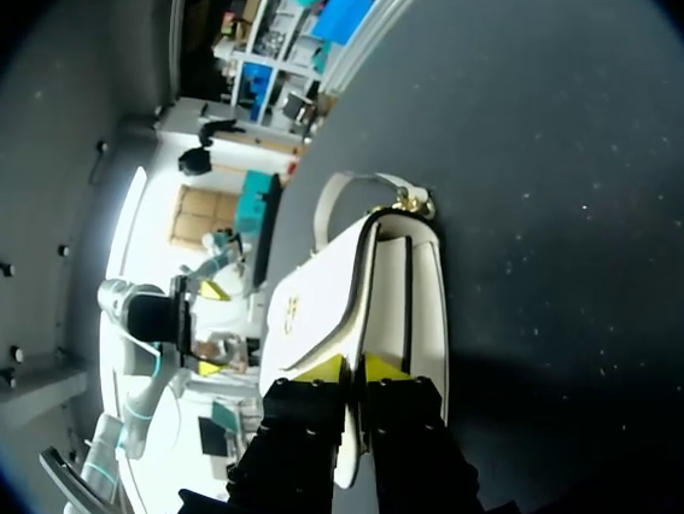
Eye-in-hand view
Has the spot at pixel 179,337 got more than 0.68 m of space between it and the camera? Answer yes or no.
no
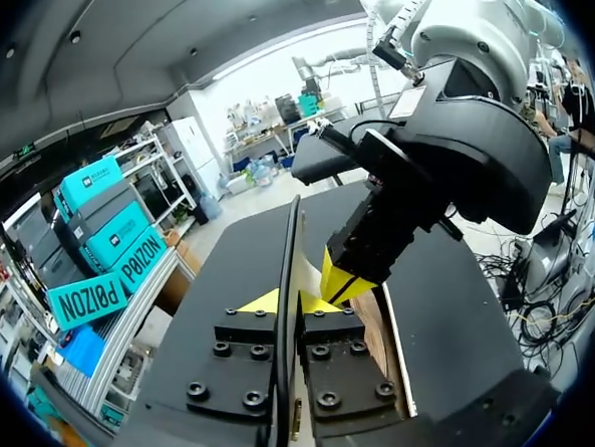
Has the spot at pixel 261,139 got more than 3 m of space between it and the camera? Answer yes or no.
yes
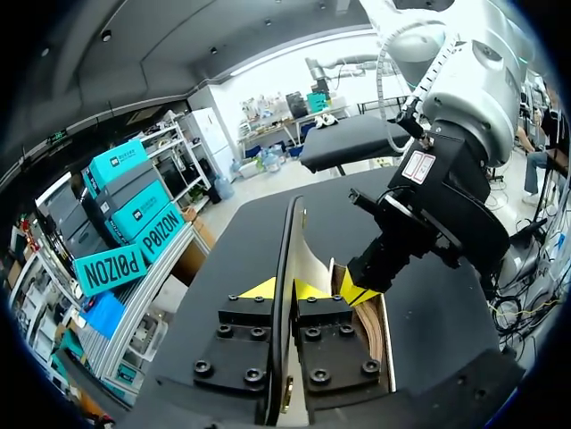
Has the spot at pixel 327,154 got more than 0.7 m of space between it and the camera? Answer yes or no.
yes
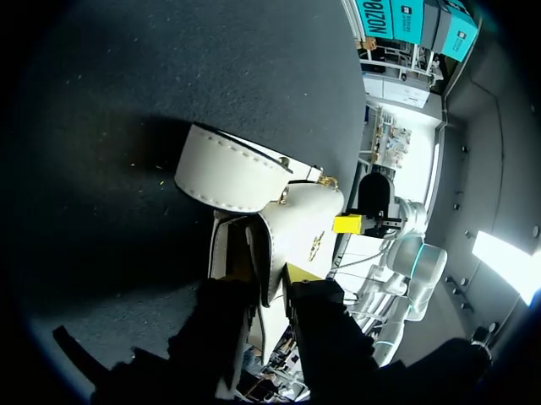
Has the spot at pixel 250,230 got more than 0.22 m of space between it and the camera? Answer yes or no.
no
